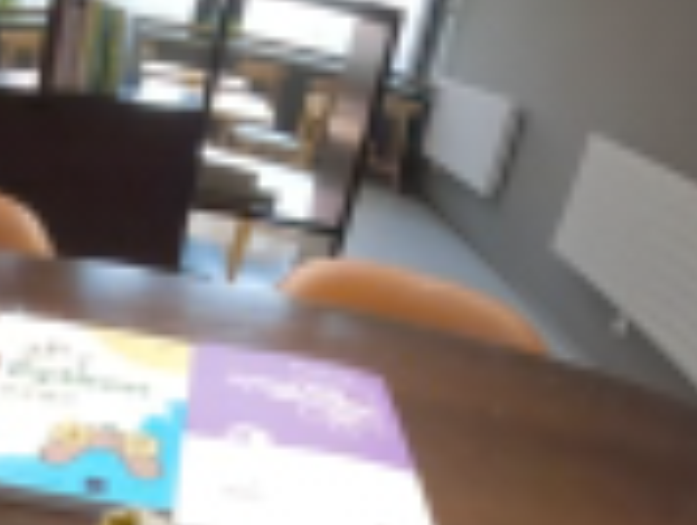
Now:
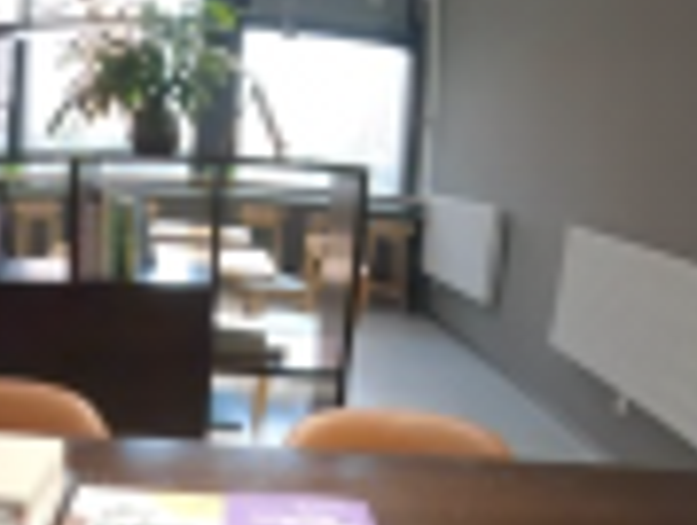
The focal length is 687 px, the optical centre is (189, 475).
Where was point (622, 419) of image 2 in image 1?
[620, 340]
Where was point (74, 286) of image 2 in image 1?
[44, 96]
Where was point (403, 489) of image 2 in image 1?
[428, 371]
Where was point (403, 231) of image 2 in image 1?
[408, 109]
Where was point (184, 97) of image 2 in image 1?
out of view
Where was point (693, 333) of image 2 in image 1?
out of view
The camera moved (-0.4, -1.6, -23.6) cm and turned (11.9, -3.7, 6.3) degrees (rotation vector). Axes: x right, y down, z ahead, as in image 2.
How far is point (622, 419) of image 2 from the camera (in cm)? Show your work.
Same point in image 1: (620, 340)
Lens distortion: too large to triangulate
Depth by eye ≈ 290.5 cm
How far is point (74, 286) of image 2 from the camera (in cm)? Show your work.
Same point in image 1: (44, 96)
Lens distortion: too large to triangulate
Depth by eye ≈ 172.6 cm
